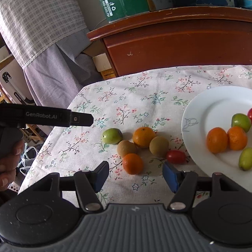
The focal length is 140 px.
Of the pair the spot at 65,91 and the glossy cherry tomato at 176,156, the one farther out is the spot at 65,91.
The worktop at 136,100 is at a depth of 0.31 meters.
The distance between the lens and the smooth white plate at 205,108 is 0.22 meters.
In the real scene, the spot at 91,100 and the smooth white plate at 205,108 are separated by 0.29 meters, point to point.
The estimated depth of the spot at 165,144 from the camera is 0.19 meters.
